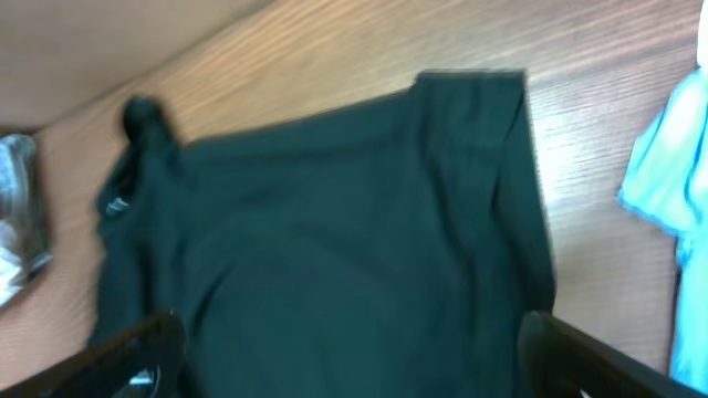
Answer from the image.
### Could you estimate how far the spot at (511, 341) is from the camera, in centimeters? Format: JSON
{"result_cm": 25.3}

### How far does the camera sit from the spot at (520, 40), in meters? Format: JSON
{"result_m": 0.264}

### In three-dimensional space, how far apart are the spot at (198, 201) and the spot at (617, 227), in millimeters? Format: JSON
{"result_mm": 377}

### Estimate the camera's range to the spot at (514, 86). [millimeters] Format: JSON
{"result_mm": 264}

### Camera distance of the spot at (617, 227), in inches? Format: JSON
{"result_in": 9.1}

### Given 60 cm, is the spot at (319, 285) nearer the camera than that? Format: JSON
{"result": true}

